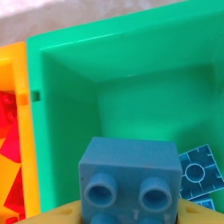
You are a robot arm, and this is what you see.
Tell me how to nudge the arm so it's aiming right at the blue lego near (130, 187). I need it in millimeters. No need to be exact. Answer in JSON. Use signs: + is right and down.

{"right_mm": 0, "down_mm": -26}

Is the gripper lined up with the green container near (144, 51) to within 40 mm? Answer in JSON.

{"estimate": false}

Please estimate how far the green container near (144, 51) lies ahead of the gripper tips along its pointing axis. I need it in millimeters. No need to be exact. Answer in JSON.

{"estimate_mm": 78}

